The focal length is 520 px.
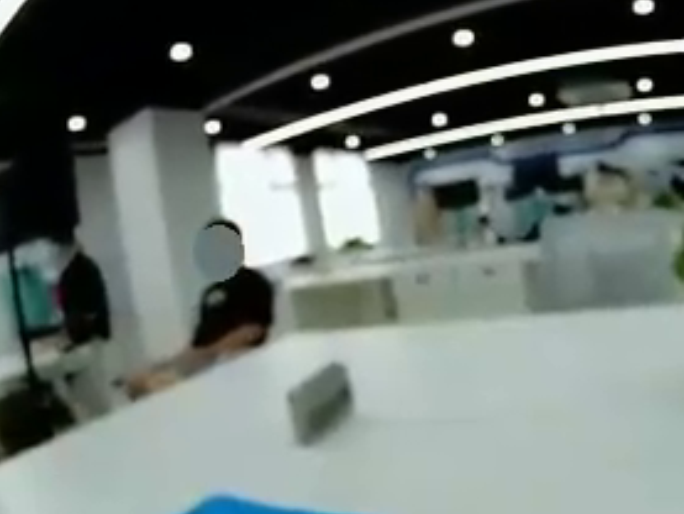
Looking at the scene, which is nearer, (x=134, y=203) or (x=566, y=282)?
(x=566, y=282)

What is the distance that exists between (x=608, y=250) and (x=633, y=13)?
3274mm

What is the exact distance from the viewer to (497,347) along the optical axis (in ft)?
2.884

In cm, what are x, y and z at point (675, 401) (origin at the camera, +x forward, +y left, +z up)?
(48.0, -36.9, -15.4)

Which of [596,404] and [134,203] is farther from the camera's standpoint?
[134,203]

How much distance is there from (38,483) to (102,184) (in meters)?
4.358

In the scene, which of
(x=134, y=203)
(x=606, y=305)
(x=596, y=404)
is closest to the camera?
(x=596, y=404)

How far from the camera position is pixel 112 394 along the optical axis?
7.569 ft

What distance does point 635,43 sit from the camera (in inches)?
149.31

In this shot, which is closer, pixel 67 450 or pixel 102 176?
pixel 67 450

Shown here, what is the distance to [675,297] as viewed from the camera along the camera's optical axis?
4.513 ft

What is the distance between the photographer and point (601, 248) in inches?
59.69

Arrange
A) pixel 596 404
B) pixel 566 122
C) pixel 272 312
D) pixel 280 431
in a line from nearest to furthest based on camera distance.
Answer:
pixel 596 404 < pixel 280 431 < pixel 272 312 < pixel 566 122

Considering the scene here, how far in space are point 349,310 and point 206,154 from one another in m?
1.862

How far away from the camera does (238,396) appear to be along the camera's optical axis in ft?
2.863

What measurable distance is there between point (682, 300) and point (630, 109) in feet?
13.209

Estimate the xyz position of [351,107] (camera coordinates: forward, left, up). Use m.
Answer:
(5.038, -0.067, 1.479)

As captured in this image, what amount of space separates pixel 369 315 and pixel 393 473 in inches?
119.69

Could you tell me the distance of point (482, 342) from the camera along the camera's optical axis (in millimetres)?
931

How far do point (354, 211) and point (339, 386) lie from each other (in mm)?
4720

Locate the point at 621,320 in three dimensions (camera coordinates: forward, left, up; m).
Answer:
(0.882, -0.524, -0.110)

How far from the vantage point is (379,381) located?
0.806 metres

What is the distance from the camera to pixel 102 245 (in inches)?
171.02
